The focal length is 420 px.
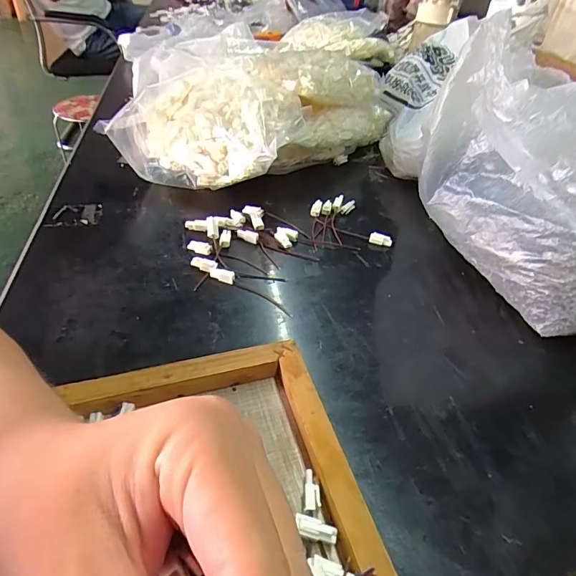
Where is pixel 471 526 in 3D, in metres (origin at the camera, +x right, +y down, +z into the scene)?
(0.115, 0.150, 0.267)

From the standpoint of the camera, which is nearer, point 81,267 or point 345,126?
point 81,267

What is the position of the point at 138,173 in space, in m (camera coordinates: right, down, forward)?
(-0.192, -0.148, 0.546)

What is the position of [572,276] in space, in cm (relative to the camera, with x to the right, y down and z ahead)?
(24.5, -1.0, 36.7)

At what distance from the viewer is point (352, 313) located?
1.341 ft

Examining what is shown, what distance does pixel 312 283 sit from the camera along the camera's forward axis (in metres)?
0.439

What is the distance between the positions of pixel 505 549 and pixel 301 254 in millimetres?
318

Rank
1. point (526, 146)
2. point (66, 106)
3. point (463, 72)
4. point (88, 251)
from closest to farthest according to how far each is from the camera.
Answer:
point (526, 146) → point (463, 72) → point (88, 251) → point (66, 106)

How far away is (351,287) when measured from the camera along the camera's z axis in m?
0.438

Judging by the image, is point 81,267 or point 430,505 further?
point 81,267

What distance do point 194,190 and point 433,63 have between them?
0.463 metres

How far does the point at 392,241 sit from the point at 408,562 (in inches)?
13.24

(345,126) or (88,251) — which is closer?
(88,251)

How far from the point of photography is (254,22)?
1.333 meters

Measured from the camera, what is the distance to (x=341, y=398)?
0.333m

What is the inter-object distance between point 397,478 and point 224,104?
498 millimetres

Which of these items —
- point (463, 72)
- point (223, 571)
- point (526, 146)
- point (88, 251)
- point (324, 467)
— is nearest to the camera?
point (223, 571)

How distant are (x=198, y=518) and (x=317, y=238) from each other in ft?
1.371

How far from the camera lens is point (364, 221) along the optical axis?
1.788 feet

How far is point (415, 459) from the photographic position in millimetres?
298

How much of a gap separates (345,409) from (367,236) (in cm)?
24.0

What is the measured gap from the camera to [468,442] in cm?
31.1

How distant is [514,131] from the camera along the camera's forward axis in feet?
1.118
